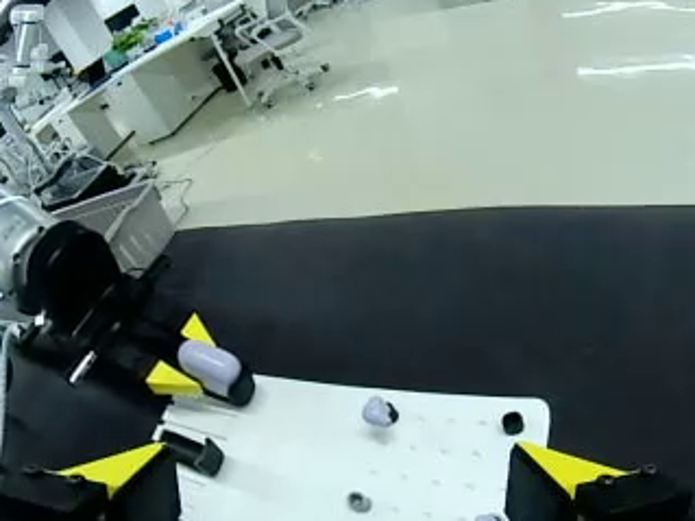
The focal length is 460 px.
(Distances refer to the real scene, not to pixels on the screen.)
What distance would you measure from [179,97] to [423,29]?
7.237 ft

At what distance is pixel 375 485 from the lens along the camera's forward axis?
0.250 m

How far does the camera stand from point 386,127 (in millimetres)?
2280

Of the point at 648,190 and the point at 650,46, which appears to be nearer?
the point at 648,190

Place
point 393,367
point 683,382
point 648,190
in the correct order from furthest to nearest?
point 648,190 > point 393,367 > point 683,382

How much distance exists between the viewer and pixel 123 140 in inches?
174.05

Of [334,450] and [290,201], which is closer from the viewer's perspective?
[334,450]

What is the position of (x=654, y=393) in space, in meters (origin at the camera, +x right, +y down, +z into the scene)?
(0.183, 0.076, 0.222)

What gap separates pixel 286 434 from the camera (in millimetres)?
299

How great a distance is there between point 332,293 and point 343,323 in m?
0.039

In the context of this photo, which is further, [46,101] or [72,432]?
[46,101]

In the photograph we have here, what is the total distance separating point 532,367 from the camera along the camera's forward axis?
0.271m

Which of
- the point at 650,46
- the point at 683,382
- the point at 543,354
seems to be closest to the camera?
the point at 683,382

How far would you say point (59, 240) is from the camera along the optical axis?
0.293m

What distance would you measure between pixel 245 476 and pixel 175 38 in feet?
12.826

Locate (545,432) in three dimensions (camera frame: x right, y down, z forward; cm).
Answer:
(11.3, 9.6, 23.2)

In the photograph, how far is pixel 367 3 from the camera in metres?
4.645

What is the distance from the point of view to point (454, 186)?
1.735 meters

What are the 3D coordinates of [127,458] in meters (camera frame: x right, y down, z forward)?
(-0.052, 0.045, 0.092)

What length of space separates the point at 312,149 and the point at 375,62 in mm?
1098

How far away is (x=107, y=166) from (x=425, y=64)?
1955mm

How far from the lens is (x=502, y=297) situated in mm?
319

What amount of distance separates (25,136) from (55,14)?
4.330 m
